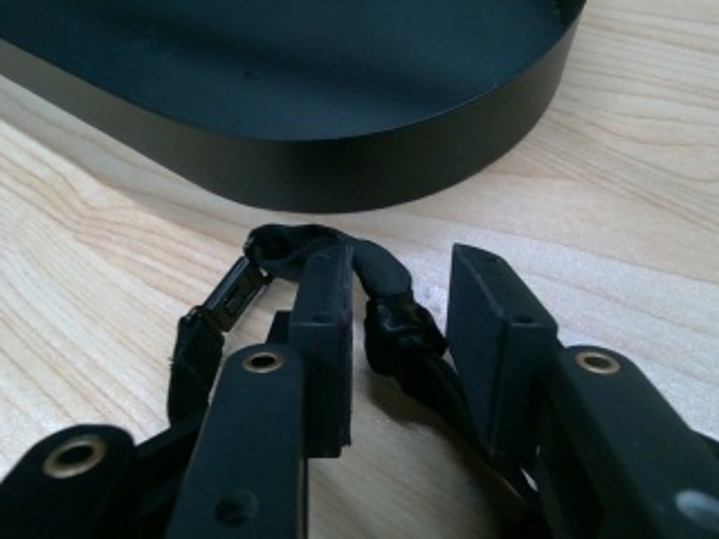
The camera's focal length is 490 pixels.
Which one is farther, camera-wise: the spot at 634,407 or the buckle at 223,302?
Answer: The buckle at 223,302.
What's the depth of the spot at 432,81 in this frame?
Answer: 15.9 cm.
distance from camera to the spot at 84,201?
Answer: 14.9 cm.
